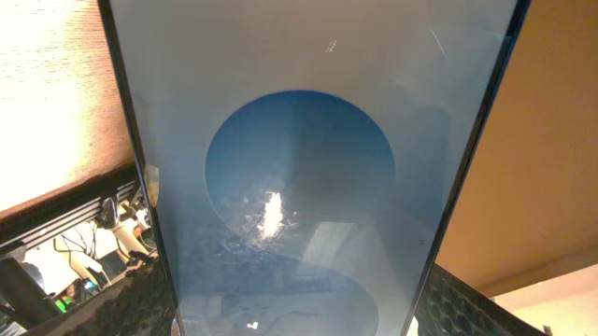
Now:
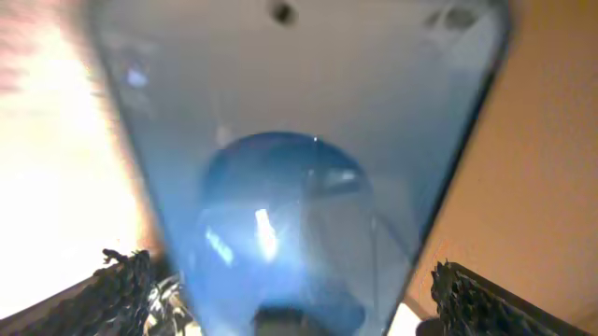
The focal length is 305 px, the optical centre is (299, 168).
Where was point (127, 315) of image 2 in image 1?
on the gripper
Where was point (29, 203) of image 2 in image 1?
out of view
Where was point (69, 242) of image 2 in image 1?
[47, 100]
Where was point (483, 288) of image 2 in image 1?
on the gripper
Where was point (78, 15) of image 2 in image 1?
out of view
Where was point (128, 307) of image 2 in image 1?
on the gripper
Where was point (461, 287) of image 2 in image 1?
on the gripper
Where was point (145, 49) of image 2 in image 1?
out of view
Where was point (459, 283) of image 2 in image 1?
on the gripper
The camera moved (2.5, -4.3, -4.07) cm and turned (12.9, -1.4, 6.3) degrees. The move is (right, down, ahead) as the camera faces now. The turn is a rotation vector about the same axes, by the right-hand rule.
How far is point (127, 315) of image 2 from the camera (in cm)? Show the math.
Same point in image 1: it moves with the camera, so can't triangulate
Estimated depth: about 8.9 cm
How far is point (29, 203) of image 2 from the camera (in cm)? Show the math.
Same point in image 1: out of view, so can't triangulate
Estimated depth: about 19.8 cm
